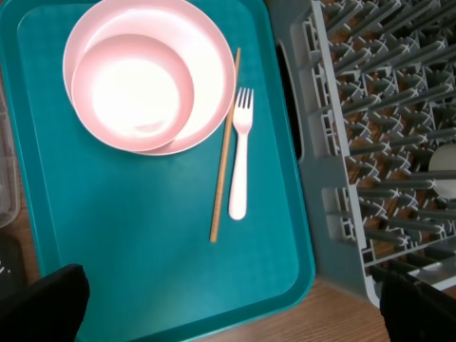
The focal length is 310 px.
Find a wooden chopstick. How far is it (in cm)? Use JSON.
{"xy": [237, 58], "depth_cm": 38.7}
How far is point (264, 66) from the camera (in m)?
0.392
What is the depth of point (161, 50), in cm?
35.7
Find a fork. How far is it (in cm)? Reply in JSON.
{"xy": [244, 109], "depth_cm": 38.0}
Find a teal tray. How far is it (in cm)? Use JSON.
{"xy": [122, 203], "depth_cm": 34.7}
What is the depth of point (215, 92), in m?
0.373
